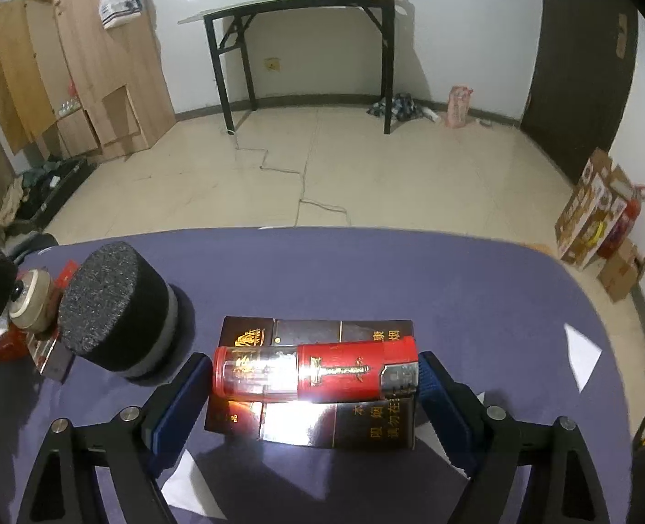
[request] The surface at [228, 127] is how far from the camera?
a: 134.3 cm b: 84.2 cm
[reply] a
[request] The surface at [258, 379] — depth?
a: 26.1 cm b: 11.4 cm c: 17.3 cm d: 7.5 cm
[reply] b
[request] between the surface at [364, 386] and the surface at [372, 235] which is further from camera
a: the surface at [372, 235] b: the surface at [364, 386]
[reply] a
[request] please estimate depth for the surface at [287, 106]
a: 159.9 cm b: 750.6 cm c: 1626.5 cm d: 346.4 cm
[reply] a
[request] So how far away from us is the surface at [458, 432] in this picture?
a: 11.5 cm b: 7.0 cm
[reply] b
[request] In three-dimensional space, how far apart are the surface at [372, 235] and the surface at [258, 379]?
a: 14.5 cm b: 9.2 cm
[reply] a
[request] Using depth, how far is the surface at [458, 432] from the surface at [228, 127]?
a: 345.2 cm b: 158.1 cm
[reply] b
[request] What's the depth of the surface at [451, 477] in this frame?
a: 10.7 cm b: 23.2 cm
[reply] a
